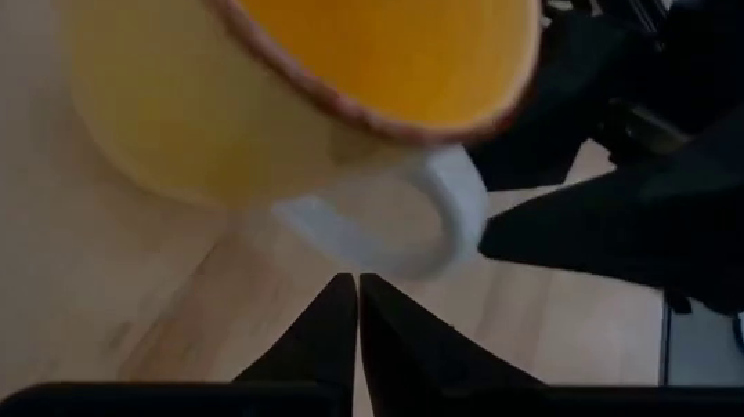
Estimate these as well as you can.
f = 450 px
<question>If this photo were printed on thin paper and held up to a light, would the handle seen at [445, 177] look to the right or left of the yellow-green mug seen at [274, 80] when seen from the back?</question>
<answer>left</answer>
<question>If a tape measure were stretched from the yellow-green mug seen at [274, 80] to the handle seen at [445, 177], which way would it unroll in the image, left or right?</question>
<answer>right</answer>
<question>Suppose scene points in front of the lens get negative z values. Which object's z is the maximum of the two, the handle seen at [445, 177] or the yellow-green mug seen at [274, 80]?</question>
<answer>the yellow-green mug</answer>
